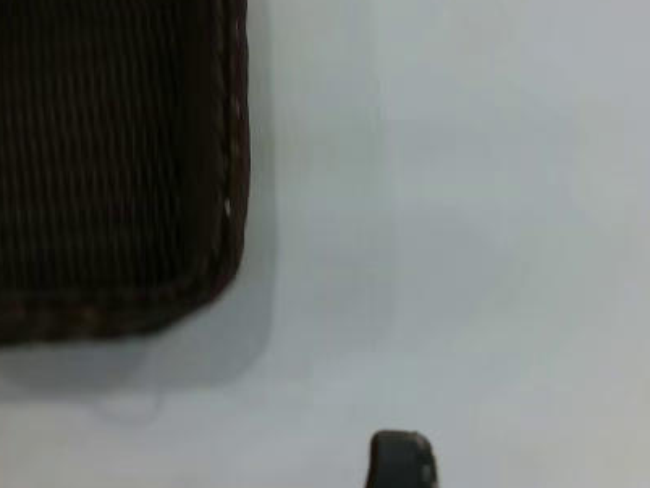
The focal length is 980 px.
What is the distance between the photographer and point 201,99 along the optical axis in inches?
19.00

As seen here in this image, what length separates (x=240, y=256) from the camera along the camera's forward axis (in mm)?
425

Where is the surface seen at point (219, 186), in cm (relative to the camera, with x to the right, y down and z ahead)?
(-4.6, -2.5, 42.9)

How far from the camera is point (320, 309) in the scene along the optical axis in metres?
0.485

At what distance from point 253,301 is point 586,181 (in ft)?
0.600

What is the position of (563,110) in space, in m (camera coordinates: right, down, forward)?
(0.128, -0.072, 0.532)

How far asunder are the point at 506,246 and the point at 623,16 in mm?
163

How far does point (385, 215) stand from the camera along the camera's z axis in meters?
0.507

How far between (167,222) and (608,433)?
237mm

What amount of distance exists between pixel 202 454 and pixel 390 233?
144mm

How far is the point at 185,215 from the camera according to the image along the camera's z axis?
494 mm

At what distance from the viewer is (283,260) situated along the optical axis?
0.497 m

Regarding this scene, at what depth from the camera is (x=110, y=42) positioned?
55.7 cm

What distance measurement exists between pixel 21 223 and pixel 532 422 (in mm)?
272

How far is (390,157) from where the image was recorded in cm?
52.2

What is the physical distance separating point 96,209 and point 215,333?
9.4 cm

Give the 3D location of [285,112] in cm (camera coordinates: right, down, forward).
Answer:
(-2.2, -7.2, 53.6)

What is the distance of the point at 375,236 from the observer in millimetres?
502
